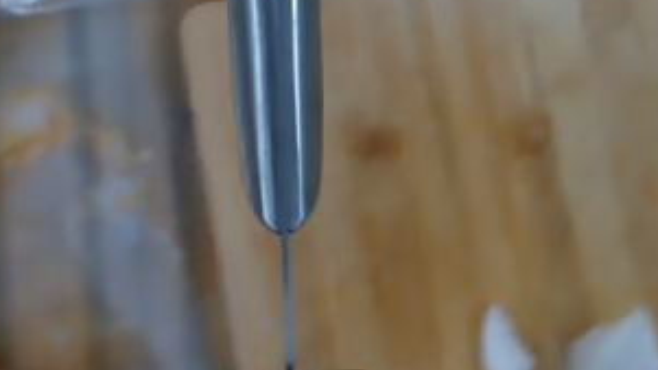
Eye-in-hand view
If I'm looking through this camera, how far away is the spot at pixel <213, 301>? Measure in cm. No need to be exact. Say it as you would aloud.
forty-one centimetres
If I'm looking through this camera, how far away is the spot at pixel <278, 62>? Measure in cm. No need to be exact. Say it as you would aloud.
sixteen centimetres
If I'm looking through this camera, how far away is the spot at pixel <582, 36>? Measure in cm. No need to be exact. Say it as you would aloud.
forty centimetres
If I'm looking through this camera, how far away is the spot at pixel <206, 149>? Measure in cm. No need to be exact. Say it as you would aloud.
forty centimetres
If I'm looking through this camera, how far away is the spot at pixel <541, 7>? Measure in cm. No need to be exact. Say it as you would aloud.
forty centimetres
